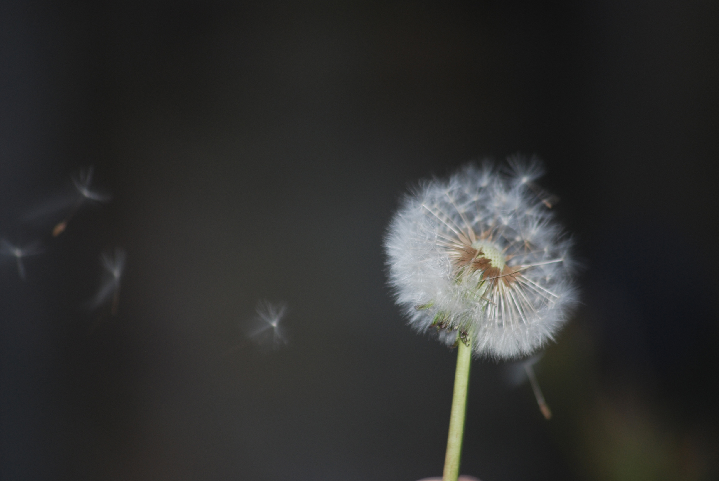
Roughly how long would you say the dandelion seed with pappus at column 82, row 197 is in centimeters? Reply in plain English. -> Estimated 1.6cm.
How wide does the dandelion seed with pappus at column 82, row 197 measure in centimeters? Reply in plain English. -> About 0.8cm.
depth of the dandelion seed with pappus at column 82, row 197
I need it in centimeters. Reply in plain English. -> Somewhere near 11.3cm.
